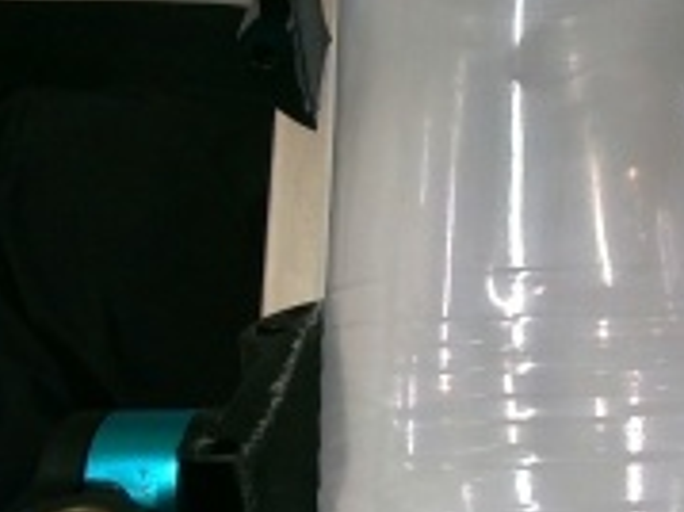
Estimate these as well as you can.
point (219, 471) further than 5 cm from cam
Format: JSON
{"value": true}
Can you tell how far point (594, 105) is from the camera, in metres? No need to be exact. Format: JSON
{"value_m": 0.09}
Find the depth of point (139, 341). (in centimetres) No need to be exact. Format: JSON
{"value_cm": 36}
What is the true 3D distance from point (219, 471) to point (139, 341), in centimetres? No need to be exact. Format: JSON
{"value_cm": 30}
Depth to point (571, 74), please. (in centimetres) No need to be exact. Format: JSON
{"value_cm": 9}
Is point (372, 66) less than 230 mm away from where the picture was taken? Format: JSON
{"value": true}
